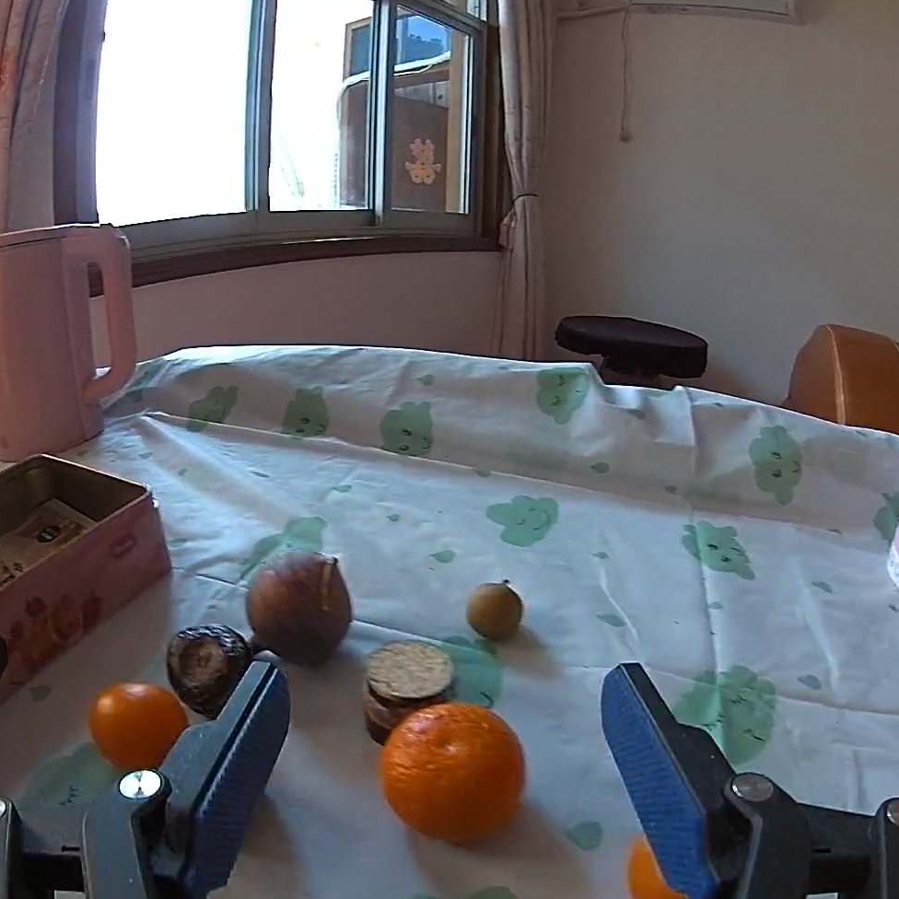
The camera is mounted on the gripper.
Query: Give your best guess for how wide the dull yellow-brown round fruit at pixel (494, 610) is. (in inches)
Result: 1.0in.
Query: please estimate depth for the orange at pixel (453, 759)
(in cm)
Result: 15.8cm.
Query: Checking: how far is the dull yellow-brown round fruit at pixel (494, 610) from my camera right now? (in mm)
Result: 250mm.
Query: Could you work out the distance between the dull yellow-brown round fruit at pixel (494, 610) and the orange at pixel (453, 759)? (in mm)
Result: 99mm.
